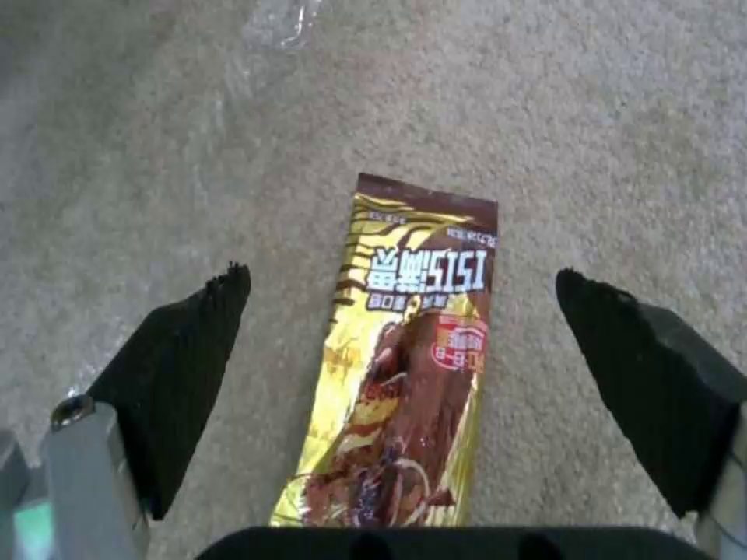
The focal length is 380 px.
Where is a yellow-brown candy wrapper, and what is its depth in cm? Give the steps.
Location: (387, 452)
Opposite edges: (324, 350), (482, 385)
Size in the image = √((482 − 324)² + (385 − 350)²) = 162 px
Actual size ≈ 7.1 cm
Depth = focal length × actual size / size in the image = 380 × 7.1 / 162 = 16.7 cm
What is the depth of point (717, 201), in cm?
20.2
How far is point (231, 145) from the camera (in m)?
0.234
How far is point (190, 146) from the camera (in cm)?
23.5
